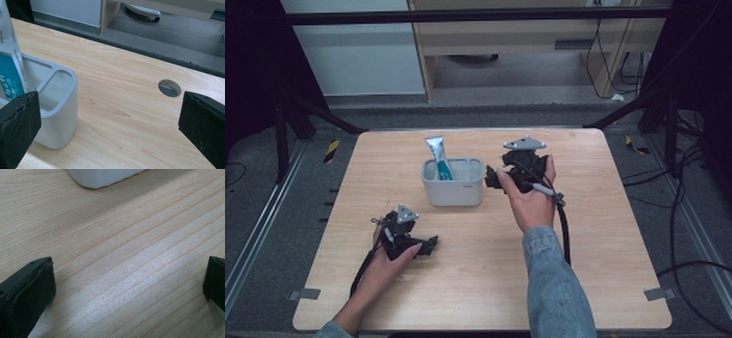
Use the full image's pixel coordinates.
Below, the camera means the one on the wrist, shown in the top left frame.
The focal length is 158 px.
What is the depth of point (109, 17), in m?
1.53
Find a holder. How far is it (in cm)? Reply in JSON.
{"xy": [63, 109], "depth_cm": 17.7}
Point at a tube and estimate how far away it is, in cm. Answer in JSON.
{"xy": [3, 55], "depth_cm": 19.5}
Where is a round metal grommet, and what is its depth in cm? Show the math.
Position in the image: (169, 87)
Edges: (158, 88), (180, 88)
Size in pixels = 180 - 158 = 22 px
Actual size: about 4.9 cm
Depth = focal length * actual size / size in pixels = 158 * 4.9 / 22 = 35.2 cm
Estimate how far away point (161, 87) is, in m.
0.35
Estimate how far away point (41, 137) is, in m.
0.22
